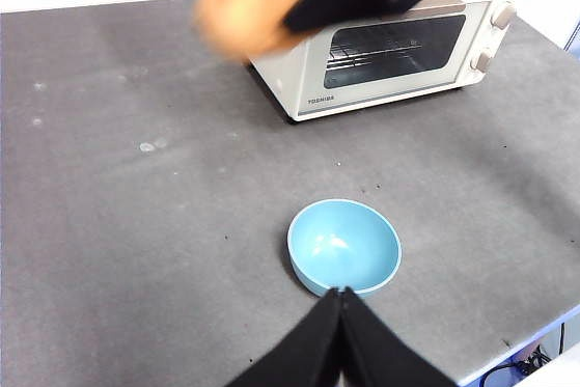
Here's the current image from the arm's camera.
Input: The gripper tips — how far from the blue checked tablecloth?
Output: I can't answer that: there isn't a blue checked tablecloth in the photo.
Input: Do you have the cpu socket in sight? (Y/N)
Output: N
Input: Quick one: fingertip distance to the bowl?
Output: 41.8 cm
